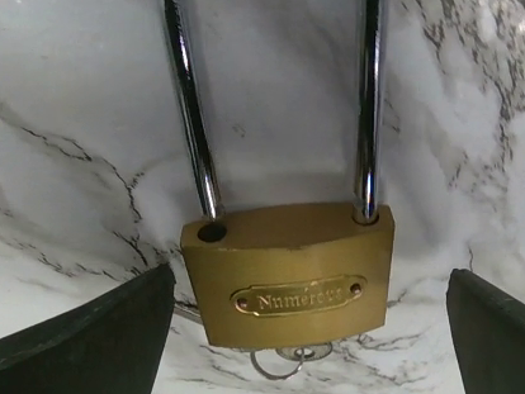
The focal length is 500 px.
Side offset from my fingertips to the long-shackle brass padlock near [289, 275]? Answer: 0.5 cm left, more or less.
